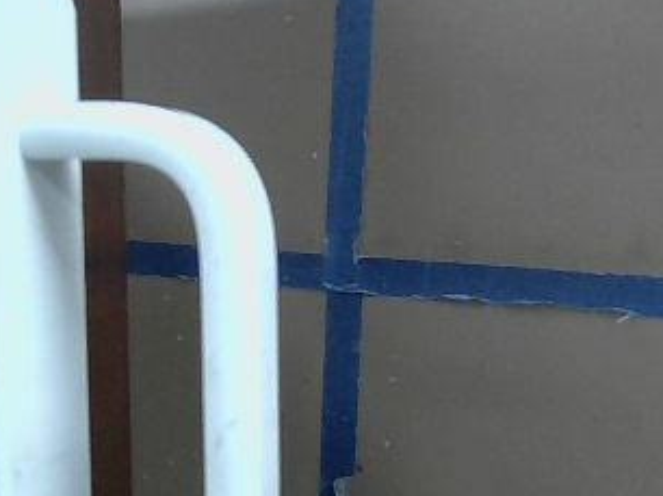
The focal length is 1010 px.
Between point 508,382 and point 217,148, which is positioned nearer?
point 217,148

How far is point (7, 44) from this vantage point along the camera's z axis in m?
0.125

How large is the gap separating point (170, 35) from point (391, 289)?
0.094 m

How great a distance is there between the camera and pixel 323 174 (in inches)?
10.57

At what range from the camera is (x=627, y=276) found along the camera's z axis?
248 mm

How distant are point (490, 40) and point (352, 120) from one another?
4.0cm

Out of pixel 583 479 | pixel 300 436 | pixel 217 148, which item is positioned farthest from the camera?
pixel 300 436

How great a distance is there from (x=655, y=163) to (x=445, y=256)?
55 mm

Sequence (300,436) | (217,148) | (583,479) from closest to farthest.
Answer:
(217,148) → (583,479) → (300,436)

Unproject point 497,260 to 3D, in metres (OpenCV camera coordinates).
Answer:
(0.041, 0.003, 0.257)

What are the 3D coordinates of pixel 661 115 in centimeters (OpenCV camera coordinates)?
(7.7, -3.1, 24.4)

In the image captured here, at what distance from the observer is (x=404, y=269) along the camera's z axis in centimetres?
26.4

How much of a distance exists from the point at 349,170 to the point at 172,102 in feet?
0.180

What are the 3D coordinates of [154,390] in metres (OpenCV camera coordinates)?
(-0.051, 0.041, 0.287)

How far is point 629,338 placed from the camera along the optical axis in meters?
0.249

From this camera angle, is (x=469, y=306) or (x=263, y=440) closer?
(x=263, y=440)

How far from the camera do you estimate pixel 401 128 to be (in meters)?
0.262

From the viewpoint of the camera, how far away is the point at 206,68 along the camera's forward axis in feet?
0.907

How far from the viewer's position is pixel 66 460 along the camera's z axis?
0.462 ft

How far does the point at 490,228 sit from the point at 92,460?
0.441ft

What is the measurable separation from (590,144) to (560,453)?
0.077 meters

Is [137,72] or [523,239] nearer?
[523,239]

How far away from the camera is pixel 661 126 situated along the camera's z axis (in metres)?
0.244
